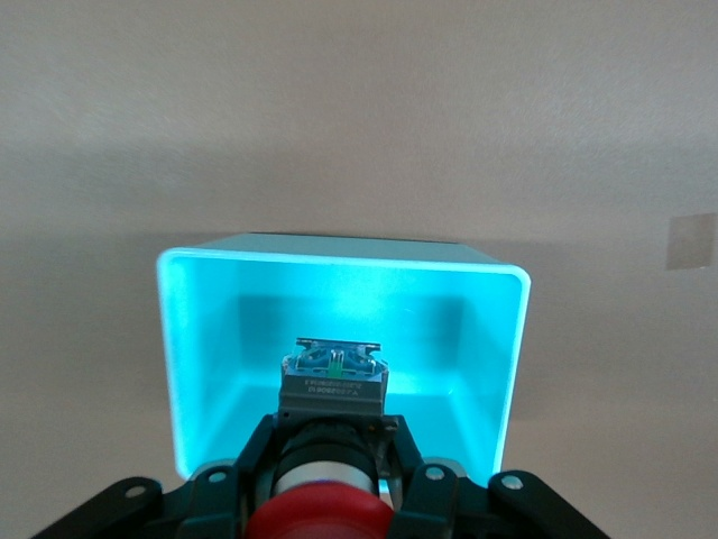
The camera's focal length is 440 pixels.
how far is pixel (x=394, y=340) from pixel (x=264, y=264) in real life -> Looks like 8.6 cm.
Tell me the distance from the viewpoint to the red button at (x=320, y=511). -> Estimated at 9.6 cm.
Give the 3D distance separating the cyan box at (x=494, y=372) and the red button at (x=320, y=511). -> Estimated: 12.0 cm.
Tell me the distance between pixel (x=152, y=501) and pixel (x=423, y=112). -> Looks like 19.5 cm.
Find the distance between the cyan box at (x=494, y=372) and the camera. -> I'd estimate 19.4 cm.
